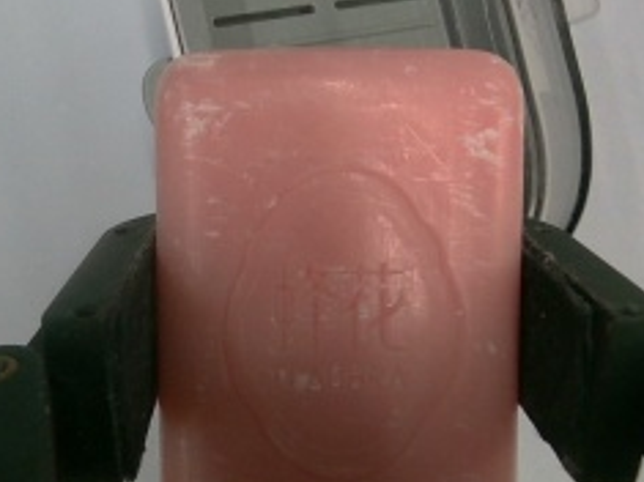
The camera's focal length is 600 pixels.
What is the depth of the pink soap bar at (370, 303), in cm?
7.4
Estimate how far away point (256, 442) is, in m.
0.071
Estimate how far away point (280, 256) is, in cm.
6.9
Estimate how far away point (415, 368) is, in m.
0.070
